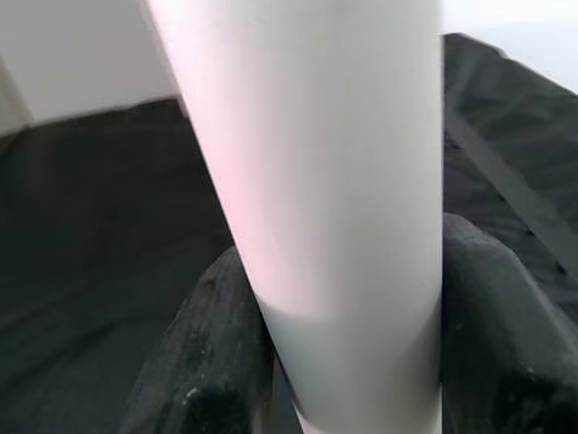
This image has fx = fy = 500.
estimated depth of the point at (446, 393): 7.5 centimetres.
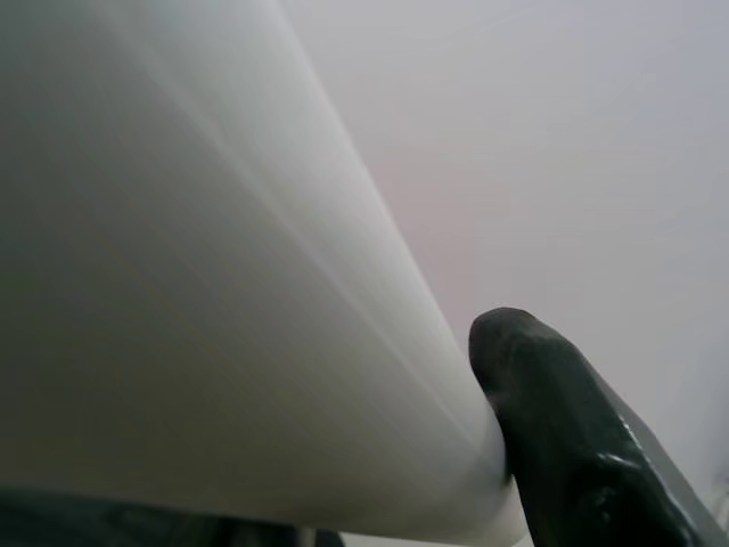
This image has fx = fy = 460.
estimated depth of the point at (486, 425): 7.1 centimetres.
